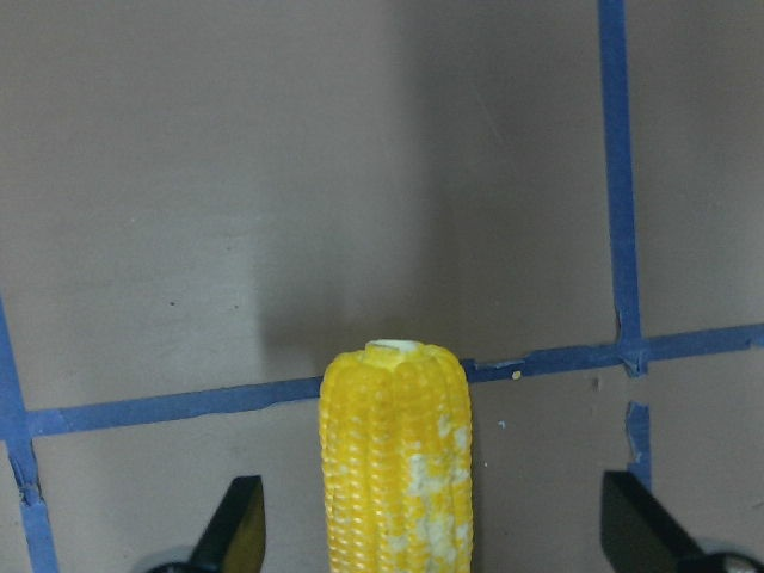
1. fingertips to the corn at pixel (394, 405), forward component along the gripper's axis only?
0.6 inches
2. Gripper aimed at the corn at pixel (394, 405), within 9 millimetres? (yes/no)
no
